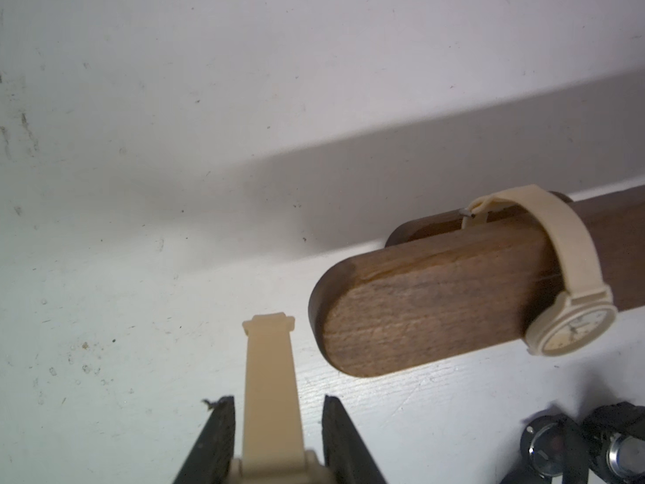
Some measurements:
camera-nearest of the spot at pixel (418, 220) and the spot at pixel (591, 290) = spot at pixel (591, 290)
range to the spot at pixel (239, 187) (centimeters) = 18.9
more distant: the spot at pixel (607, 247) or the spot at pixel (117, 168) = spot at pixel (117, 168)
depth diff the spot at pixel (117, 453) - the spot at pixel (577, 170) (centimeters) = -5.0
